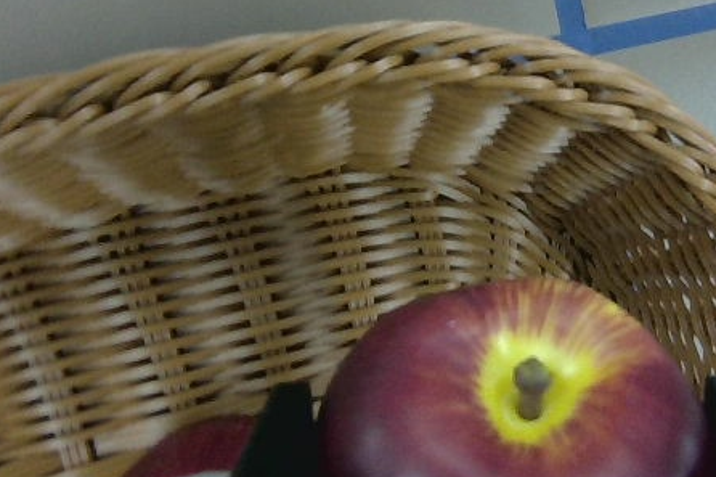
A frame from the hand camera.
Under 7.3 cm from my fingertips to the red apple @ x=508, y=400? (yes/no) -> yes
